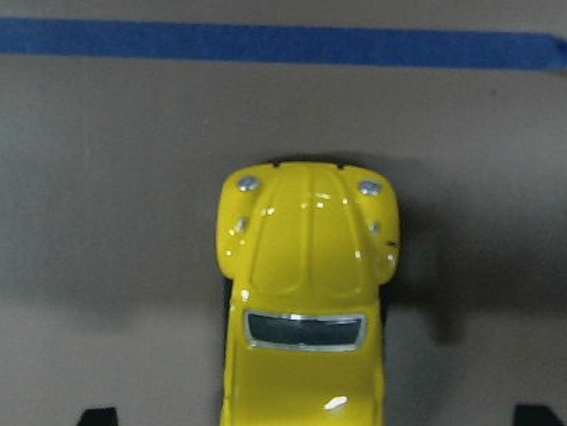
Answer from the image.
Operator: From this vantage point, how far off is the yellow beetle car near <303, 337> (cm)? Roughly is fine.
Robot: approx. 16 cm
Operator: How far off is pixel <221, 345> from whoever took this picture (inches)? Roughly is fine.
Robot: approx. 8 in
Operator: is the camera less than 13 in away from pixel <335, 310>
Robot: yes
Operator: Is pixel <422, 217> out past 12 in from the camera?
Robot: no
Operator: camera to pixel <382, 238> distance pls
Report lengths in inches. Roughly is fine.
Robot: approx. 7 in
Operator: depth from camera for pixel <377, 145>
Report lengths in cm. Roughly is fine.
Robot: approx. 19 cm
